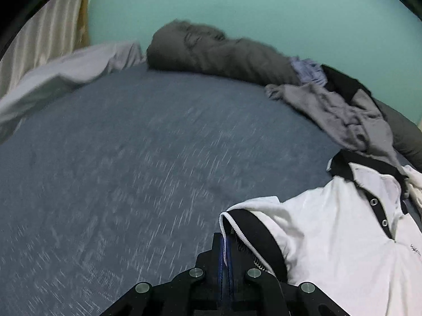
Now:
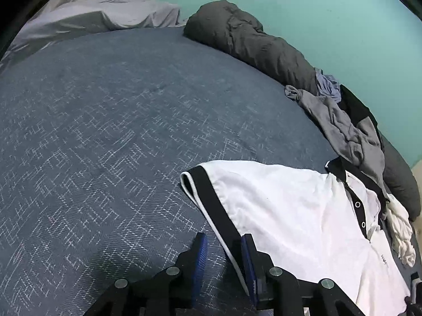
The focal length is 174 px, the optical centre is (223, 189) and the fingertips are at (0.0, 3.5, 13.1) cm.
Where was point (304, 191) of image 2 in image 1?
[299, 224]
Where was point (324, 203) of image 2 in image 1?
[329, 222]
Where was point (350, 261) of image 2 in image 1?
[373, 274]
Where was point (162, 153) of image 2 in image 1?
[123, 237]
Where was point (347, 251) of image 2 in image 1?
[367, 263]
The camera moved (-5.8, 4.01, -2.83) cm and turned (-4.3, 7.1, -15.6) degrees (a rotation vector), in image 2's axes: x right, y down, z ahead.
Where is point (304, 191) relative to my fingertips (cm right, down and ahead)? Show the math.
In image 1: (299, 224)
Lens distortion: small
Corrected for the turn = (299, 224) rotated by (4.3, -7.1, 15.6) degrees = (264, 225)
Shift in x = 264 - 304 = -40 px
Pixels from centre = 264 - 223 = 41 px
Depth = (focal length * move right - pixels from centre * move ahead) / shift = (174 * (-5.8) - 41 * (-2.83)) / (-40) = (-1009.2 - (-116.03)) / (-40) = -893.17 / (-40) = 22.3 cm
Right of the camera ~ 11.2 cm
Down from the camera ~ 0.2 cm
Offset = (right, down, depth) - fingertips = (11.2, 0.2, 22.3) - (0.0, 3.5, 13.1) = (11.2, -3.3, 9.2) cm
Between the fingers? no
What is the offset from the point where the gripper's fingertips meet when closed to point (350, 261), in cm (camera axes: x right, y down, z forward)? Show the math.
In image 1: (373, 274)
Lens distortion: noticeable, but triangulation still works here
Corrected for the turn = (373, 274) rotated by (4.3, -7.1, 15.6) degrees = (312, 282)
Shift in x = 312 - 350 = -38 px
Pixels from centre = 312 - 223 = 89 px
Depth = (focal length * move right - pixels from centre * move ahead) / shift = (174 * (-5.8) - 89 * (-2.83)) / (-38) = (-1009.2 - (-251.87)) / (-38) = -757.33 / (-38) = 19.9 cm
Right of the camera ~ 19.8 cm
Down from the camera ~ 11.2 cm
Offset = (right, down, depth) - fingertips = (19.8, 11.2, 19.9) - (0.0, 3.5, 13.1) = (19.8, 7.7, 6.8) cm
Between the fingers? no
